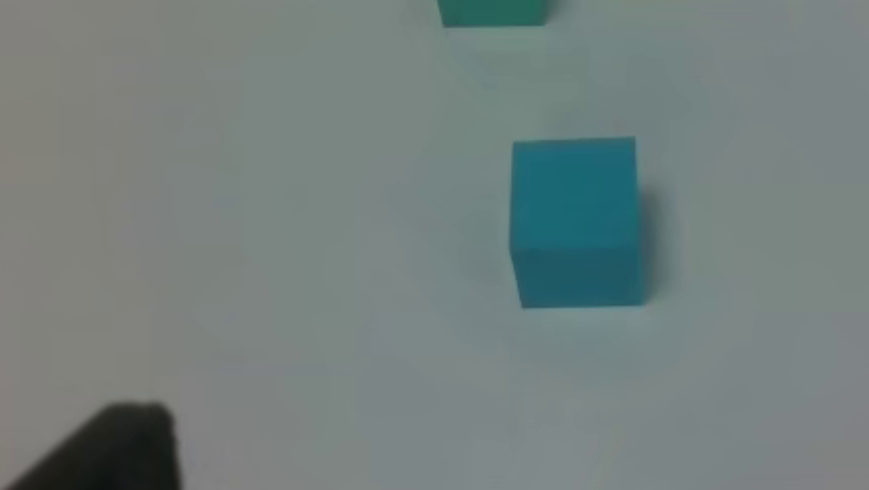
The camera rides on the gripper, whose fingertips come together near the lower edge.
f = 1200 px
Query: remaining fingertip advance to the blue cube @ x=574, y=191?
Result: 0.226 metres
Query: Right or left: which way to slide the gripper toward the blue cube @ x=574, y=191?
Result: Right
